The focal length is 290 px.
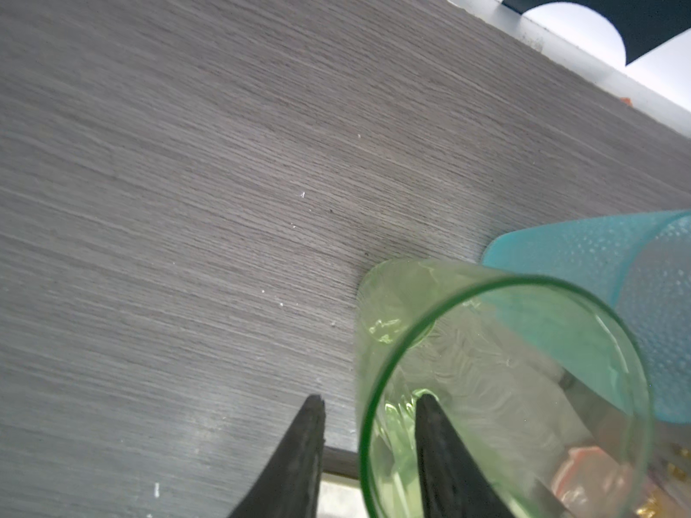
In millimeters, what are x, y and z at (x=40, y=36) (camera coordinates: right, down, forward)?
(-176, -121, 177)

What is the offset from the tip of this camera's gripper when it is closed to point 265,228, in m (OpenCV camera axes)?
(-0.059, -0.066, 0.099)

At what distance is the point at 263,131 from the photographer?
0.191m

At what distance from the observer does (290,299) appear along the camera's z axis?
202 millimetres

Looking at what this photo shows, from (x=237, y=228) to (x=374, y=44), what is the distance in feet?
0.485

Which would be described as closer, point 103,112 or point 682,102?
point 103,112

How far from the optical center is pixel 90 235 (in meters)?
0.189

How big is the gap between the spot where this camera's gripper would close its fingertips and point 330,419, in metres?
0.130

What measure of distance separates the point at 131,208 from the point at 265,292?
9.5 centimetres

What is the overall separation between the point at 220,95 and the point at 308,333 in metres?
0.157

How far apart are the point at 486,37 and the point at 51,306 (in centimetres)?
33.1

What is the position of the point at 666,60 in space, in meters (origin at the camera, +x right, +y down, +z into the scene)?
(0.237, -0.137, 0.192)

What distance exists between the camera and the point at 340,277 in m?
0.203

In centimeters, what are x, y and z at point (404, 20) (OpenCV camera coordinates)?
(4.1, -15.3, 19.1)

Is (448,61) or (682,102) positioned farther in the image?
(682,102)

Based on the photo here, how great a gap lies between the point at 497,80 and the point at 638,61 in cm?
11.4

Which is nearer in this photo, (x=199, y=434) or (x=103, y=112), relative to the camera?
(x=103, y=112)

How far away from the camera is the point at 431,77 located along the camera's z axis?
196 millimetres

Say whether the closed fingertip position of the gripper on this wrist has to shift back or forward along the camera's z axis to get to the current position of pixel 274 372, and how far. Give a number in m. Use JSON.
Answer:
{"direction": "forward", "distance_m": 0.109}

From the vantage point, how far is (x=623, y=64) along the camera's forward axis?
20.5 cm

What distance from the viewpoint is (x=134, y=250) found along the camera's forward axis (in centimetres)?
19.1

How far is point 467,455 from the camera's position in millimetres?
68

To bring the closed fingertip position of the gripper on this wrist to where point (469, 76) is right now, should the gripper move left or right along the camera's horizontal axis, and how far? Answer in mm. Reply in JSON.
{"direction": "right", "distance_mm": 82}

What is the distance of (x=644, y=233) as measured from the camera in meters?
0.105

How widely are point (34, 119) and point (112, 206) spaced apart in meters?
0.062
